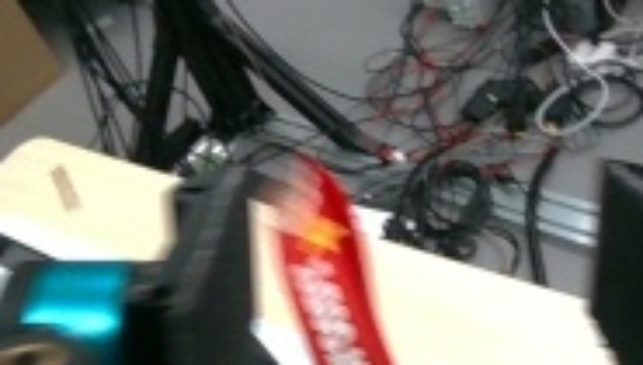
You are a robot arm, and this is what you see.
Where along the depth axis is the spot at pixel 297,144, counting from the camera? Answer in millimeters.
1538 mm
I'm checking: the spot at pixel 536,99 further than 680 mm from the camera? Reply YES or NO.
YES
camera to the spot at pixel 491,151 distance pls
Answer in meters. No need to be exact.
1.35 m
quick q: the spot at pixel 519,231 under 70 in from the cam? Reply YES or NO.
YES
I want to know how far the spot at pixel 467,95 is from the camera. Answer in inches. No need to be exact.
58 in
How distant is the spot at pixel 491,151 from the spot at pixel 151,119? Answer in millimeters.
618 mm
